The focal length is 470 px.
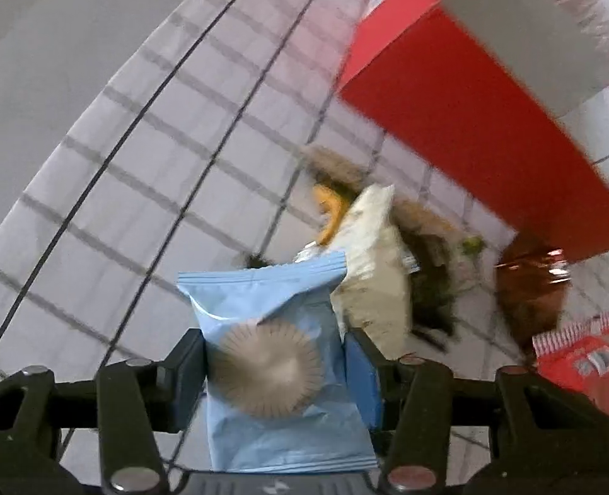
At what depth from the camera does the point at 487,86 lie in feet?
0.866

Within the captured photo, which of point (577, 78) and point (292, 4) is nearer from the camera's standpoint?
point (292, 4)

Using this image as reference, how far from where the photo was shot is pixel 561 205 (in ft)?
1.092

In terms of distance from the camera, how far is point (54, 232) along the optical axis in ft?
0.647

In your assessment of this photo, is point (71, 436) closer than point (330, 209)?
Yes

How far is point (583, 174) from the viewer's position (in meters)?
0.293

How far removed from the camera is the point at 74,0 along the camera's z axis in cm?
23.6

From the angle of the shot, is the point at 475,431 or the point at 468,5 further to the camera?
the point at 468,5

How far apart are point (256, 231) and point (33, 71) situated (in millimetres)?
154

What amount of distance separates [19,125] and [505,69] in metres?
0.272

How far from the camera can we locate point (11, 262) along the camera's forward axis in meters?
0.182

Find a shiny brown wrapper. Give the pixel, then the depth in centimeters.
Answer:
[533, 287], 31.8 centimeters

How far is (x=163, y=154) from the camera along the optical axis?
240mm

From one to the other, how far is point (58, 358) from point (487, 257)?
12.19 inches

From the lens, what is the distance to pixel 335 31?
0.345 m

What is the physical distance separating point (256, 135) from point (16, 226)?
0.483ft

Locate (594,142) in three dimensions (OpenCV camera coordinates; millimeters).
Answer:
(312, -107, 427)

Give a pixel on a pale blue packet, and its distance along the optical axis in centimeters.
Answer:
(280, 362), 13.4 centimeters

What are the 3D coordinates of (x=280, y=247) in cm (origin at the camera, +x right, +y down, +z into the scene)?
(-1.3, 0.0, 26.0)

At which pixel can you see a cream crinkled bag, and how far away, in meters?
(375,260), 0.201 meters
